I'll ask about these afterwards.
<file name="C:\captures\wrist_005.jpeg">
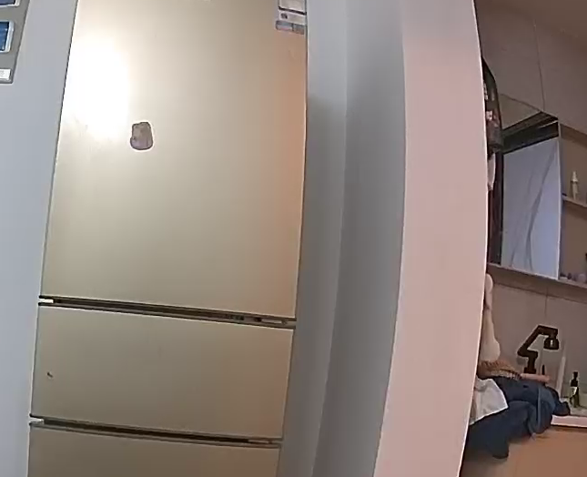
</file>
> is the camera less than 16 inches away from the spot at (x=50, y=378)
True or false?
false
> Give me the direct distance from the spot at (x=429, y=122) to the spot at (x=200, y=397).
33 inches
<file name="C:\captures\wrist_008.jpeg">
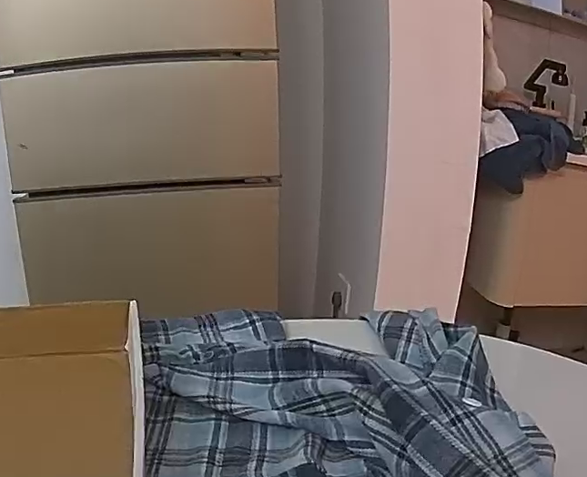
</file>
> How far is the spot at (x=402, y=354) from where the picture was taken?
16 inches
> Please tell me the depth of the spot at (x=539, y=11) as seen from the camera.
63 inches
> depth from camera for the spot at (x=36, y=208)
39 inches
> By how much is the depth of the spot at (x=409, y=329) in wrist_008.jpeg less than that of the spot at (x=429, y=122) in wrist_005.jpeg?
36 inches
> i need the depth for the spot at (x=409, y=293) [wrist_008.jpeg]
52 inches
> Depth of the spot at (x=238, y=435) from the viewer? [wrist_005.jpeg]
42 inches
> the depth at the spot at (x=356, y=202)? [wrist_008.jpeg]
55 inches
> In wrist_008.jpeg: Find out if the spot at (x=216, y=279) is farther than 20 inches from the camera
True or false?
true
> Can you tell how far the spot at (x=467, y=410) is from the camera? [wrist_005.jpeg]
50 inches
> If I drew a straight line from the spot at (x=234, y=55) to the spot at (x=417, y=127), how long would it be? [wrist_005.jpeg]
18 inches
